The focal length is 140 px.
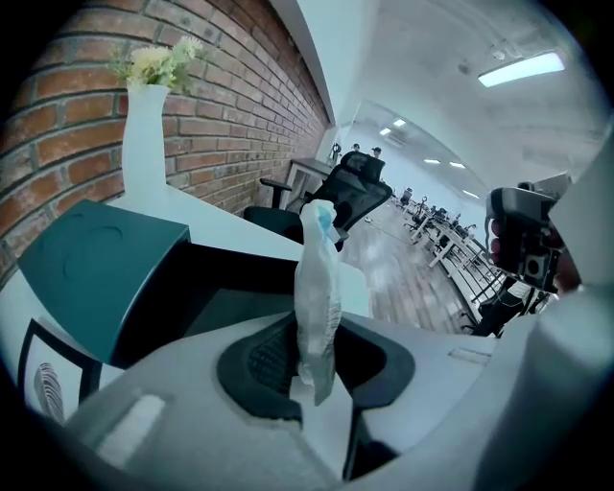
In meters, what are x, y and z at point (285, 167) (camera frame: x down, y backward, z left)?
(-0.709, -1.242, 0.214)

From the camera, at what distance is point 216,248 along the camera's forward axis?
148 mm

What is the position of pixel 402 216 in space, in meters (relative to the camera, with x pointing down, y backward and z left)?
(-0.938, -4.408, -3.217)

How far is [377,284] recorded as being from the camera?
5.029 feet

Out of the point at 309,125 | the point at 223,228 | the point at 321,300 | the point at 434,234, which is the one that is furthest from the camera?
the point at 434,234

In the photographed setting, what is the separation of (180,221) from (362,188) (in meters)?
0.990

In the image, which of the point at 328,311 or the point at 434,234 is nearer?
the point at 328,311

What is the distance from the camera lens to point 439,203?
3506mm

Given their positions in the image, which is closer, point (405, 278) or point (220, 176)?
point (220, 176)

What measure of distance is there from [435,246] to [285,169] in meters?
4.183

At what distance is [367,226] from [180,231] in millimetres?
2993

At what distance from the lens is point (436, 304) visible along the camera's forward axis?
5.055 ft

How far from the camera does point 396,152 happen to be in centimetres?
338.0

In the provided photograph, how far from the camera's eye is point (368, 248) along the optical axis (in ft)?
6.851

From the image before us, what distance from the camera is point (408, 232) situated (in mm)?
3607

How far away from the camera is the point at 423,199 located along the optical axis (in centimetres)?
363.3

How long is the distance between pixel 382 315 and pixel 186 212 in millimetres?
1543
